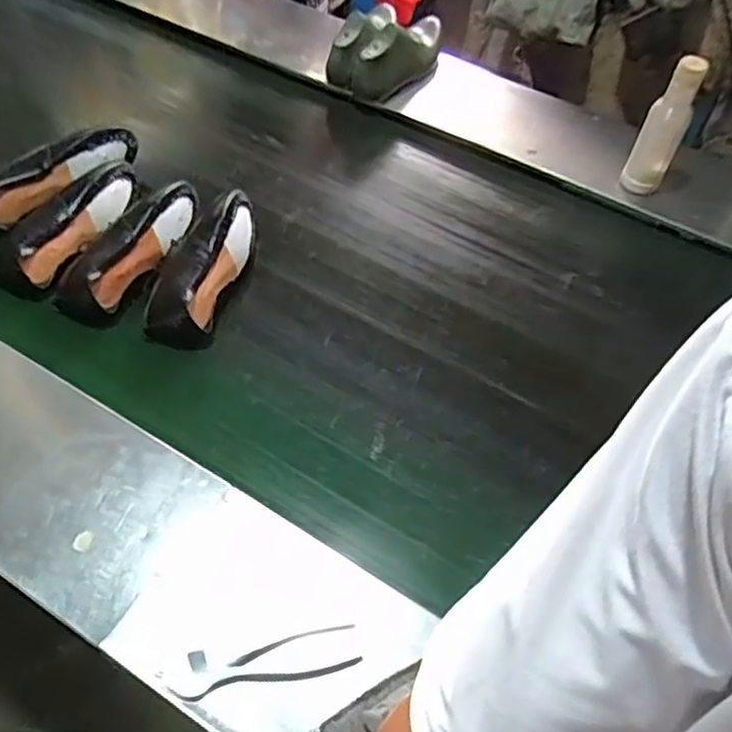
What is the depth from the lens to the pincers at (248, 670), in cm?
66.4
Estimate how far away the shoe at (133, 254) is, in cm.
96.3
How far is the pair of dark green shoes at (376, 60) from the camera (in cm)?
123.1
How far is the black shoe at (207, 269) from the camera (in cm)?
95.4
